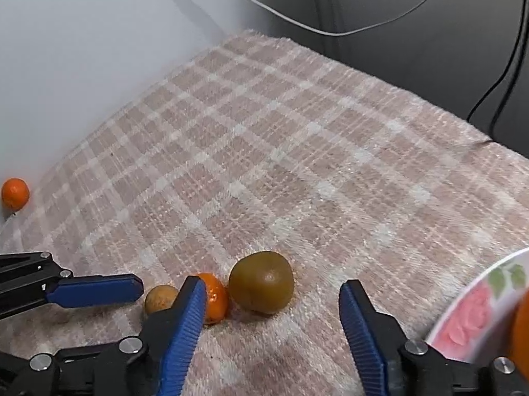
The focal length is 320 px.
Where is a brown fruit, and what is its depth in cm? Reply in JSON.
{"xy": [262, 285], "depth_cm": 14.9}
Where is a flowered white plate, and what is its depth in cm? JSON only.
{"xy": [472, 331], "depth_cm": 11.2}
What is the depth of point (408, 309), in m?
0.148
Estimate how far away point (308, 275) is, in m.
0.173
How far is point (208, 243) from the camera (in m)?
0.199
